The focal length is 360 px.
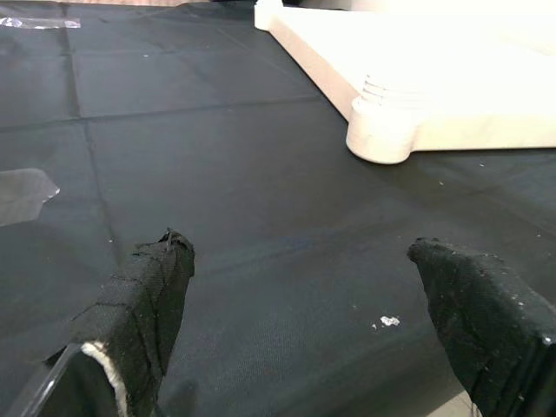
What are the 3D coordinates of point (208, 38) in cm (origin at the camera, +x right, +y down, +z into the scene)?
(-10.7, -25.3, 52.6)

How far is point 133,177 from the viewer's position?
238 millimetres

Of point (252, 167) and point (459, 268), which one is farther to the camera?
point (252, 167)

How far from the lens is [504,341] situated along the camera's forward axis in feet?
0.22

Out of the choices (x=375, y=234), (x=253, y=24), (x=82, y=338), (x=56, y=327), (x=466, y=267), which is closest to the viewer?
(x=82, y=338)

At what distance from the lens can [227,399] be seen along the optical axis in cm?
13.4

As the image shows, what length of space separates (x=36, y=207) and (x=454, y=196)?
279mm

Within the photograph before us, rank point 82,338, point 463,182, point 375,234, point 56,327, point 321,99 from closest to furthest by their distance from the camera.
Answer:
point 82,338 < point 56,327 < point 375,234 < point 463,182 < point 321,99

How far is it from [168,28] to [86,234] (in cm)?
47.1

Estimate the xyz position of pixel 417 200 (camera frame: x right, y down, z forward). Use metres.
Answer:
(0.098, -0.005, 0.250)

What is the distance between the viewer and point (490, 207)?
255 millimetres

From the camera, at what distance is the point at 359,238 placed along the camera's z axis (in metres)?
0.21

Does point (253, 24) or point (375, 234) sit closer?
point (375, 234)

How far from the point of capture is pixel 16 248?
17.9cm

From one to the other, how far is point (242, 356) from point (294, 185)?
0.13 metres

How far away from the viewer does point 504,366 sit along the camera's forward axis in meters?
0.07

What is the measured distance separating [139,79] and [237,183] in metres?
0.22

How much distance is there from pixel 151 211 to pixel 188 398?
0.376ft

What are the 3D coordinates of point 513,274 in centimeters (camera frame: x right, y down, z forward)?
(5.0, 1.4, 7.4)

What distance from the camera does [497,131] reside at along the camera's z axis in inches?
12.31

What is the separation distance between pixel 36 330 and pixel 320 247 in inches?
5.55

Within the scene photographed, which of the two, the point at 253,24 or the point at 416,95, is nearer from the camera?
the point at 416,95

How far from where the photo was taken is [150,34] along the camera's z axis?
516 millimetres
